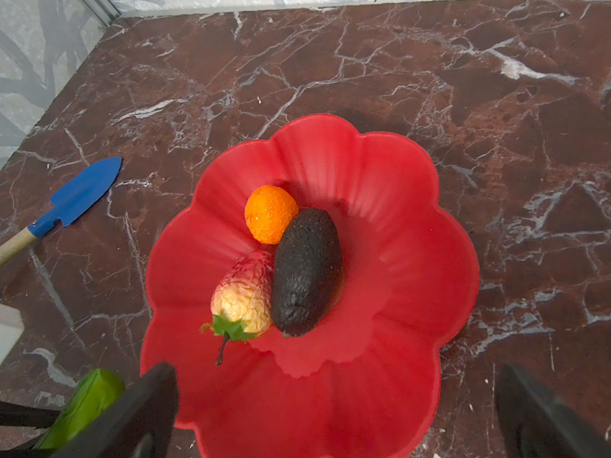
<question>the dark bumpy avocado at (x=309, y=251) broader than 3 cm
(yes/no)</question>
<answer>Yes</answer>
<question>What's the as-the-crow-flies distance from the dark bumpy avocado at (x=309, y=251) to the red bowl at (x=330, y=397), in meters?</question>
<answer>Somewhere around 0.094 m.</answer>
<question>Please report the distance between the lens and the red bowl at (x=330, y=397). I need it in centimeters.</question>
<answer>Approximately 23.9 cm.</answer>
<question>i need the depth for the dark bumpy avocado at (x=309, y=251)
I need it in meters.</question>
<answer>Estimated at 0.259 m.</answer>
